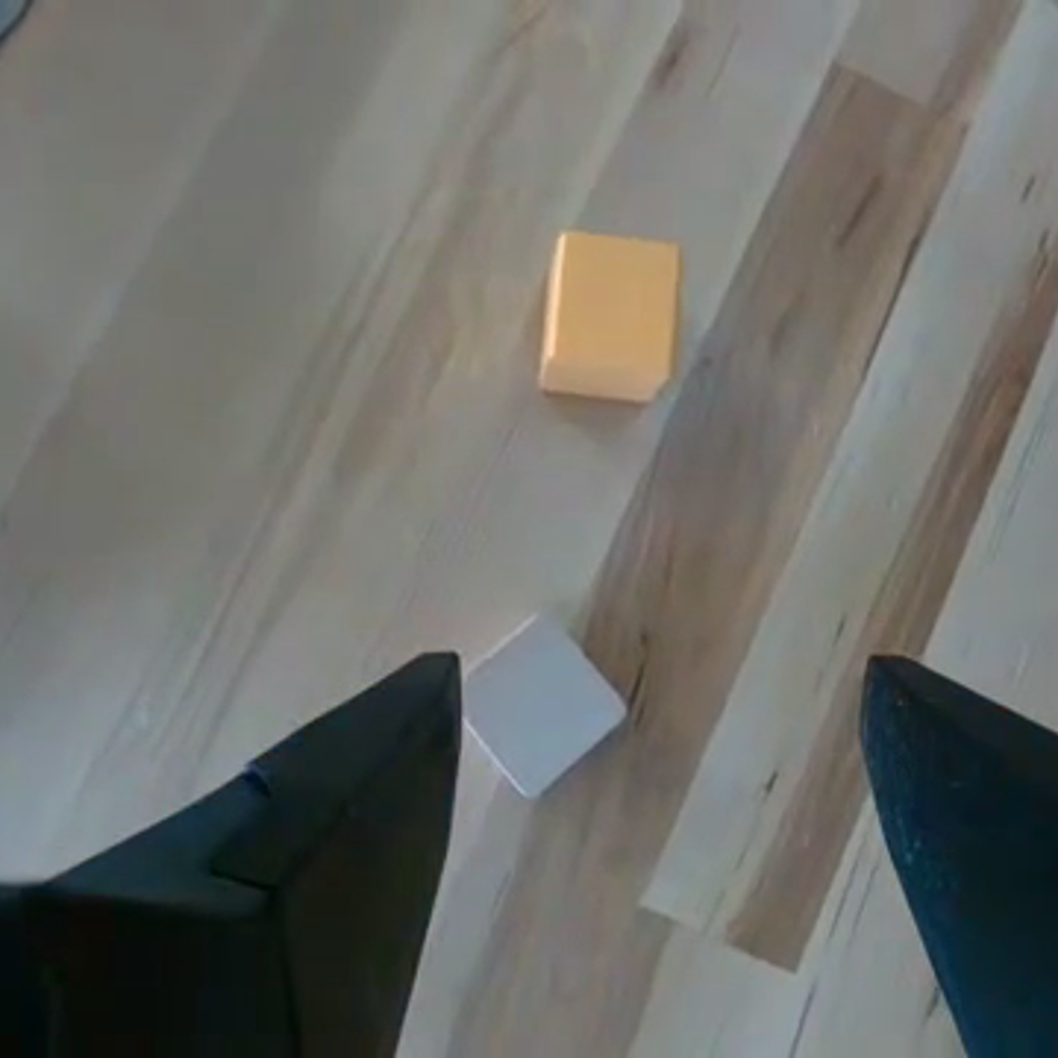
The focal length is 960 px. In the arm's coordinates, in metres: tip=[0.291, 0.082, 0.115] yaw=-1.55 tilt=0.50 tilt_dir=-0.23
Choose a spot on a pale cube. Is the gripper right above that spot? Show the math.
Pale cube: at (539, 706)
Where the gripper would land: (582, 686)
Error right in the image ≈ -0.009 m
Error up in the image ≈ -0.004 m
Image right, in the arm's axes = (cos(yaw), sin(yaw)) = (cos(-1.55), sin(-1.55)) = (0.021, -1.000)
Image up, in the arm's axes = (-sin(yaw), cos(yaw)) = (1.000, 0.021)
Move = error right × image right + error up × image up = -0.009 × (0.021, -1.000) + (-0.004) × (1.000, 0.021) = (-0.004, 0.009) m
Target = tip + move = (0.291, 0.082) + (-0.004, 0.009) = (0.287, 0.091) m
Length of the move = √((-0.004)² + 0.009²) = 0.010 m
Lined up (within 0.02 m)? 0.010 < 0.02, so yes
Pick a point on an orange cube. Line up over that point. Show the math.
Orange cube: at (609, 312)
Where the gripper would land: (582, 686)
Error right in the image ≈ 0.007 m
Error up in the image ≈ 0.084 m
Image right, in the arm's axes = (cos(yaw), sin(yaw)) = (cos(-1.55), sin(-1.55)) = (0.021, -1.000)
Image up, in the arm's axes = (-sin(yaw), cos(yaw)) = (1.000, 0.021)
Move = error right × image right + error up × image up = 0.007 × (0.021, -1.000) + 0.084 × (1.000, 0.021) = (0.084, -0.005) m
Target = tip + move = (0.291, 0.082) + (0.084, -0.005) = (0.375, 0.077) m
Length of the move = √(0.084² + (-0.005)²) = 0.084 m
Lined up before moving (within 0.02 m)? 0.084 ≥ 0.02, so no
